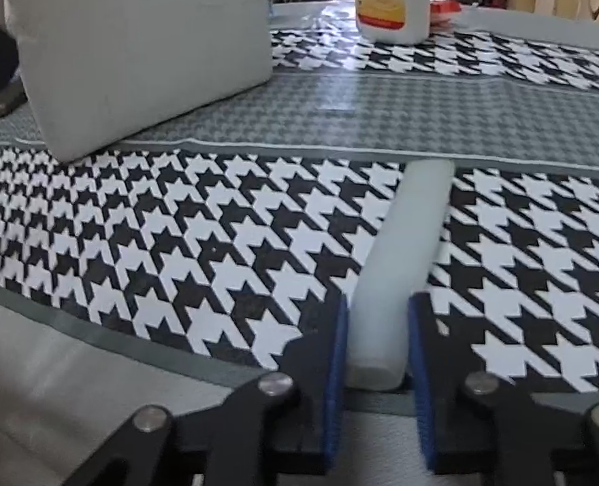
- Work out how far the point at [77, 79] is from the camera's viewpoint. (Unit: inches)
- ~8.3 inches
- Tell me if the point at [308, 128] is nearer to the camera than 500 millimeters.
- yes
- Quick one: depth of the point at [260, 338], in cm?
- ~13.4 centimeters
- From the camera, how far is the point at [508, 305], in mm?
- ~127 millimeters
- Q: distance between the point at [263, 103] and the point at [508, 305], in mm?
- ~200 millimeters
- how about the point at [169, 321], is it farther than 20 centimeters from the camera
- no
